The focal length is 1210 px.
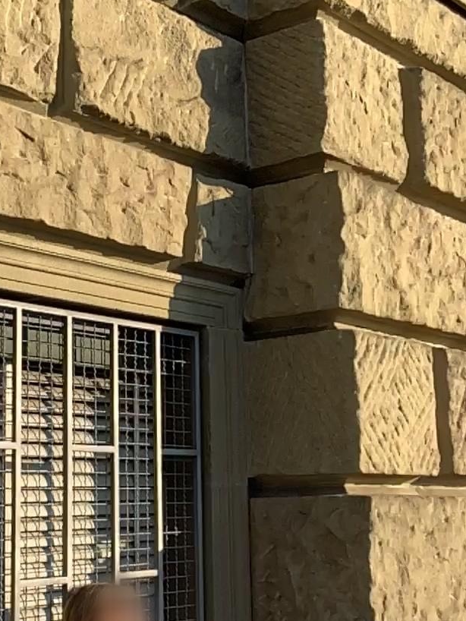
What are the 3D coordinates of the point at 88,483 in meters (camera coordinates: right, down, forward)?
(-0.42, 0.51, 3.52)

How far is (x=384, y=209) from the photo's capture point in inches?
154

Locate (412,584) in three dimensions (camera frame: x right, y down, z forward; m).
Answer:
(0.55, 0.85, 3.75)

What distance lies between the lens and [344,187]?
3.77 metres

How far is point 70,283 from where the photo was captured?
11.0 ft

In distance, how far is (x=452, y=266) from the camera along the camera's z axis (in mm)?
4228

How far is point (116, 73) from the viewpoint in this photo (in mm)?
3504

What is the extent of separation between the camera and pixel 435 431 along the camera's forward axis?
399 cm

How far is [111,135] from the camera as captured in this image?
346 centimetres

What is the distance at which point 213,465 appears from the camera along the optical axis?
3.80 m

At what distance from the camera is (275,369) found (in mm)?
3846
